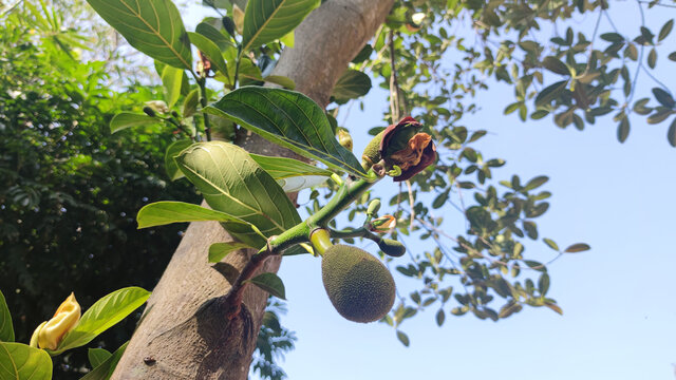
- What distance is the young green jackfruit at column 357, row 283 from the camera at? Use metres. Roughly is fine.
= 0.40
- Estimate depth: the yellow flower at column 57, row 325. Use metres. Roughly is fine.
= 0.49
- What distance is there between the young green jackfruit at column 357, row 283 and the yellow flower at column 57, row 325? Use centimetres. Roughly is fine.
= 31
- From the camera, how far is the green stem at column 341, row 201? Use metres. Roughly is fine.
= 0.44
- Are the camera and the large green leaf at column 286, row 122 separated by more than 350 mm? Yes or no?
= yes
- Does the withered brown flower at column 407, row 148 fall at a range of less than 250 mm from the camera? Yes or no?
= no
